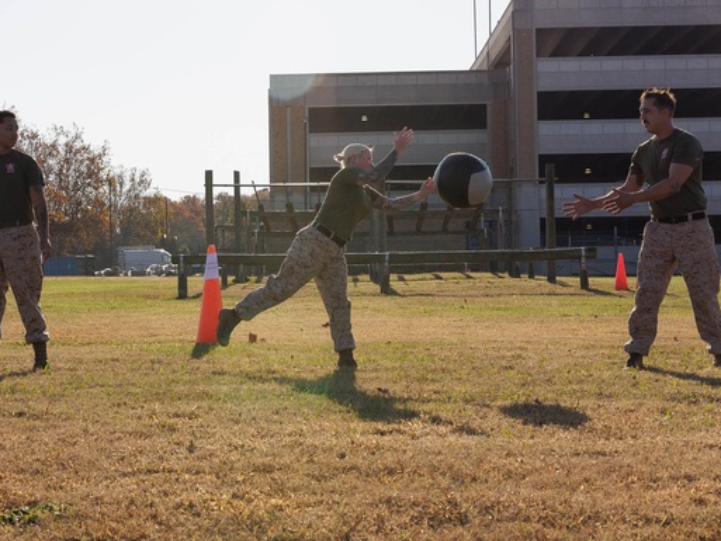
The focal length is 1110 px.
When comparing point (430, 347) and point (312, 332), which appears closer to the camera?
point (430, 347)

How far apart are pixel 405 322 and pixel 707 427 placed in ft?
27.0

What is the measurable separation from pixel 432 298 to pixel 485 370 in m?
11.8

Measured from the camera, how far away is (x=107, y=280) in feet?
121

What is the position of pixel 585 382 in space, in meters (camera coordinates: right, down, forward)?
(1.44, 0.72, 7.25)

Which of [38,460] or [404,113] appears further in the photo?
[404,113]

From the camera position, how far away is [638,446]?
16.5 feet

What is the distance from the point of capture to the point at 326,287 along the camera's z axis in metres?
8.24

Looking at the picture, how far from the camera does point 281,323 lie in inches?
543

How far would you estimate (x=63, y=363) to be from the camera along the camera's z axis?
28.0 ft

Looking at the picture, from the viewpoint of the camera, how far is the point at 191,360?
28.3 ft

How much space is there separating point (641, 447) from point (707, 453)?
0.94 ft

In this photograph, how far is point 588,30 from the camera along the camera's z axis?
171ft

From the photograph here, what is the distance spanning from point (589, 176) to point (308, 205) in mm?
18904

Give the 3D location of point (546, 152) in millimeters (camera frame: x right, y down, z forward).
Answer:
(8523, -5452, 51557)

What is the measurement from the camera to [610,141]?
5135 cm

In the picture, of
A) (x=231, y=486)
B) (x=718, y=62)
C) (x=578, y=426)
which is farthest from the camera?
(x=718, y=62)

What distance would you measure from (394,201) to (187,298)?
13055mm

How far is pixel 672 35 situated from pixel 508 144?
9.17 metres

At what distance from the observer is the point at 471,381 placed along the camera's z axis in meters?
7.38

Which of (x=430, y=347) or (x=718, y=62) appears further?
(x=718, y=62)

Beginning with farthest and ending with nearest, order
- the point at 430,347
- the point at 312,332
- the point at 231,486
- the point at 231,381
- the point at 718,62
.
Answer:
the point at 718,62
the point at 312,332
the point at 430,347
the point at 231,381
the point at 231,486

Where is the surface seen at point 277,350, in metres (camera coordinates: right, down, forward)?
(-0.72, 0.69, 9.58)
